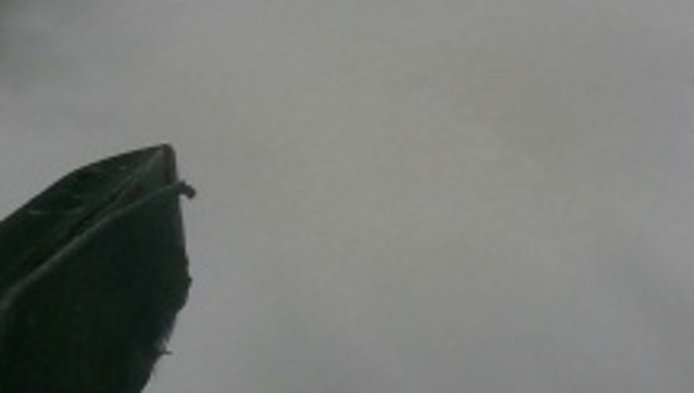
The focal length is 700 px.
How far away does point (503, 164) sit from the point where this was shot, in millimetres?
227 millimetres
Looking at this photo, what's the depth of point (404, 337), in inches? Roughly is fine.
7 inches
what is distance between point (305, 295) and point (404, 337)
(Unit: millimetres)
32 millimetres
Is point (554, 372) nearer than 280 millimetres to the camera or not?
yes
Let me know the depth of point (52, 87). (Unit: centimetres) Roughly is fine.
29 centimetres
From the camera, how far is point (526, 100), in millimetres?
248 millimetres
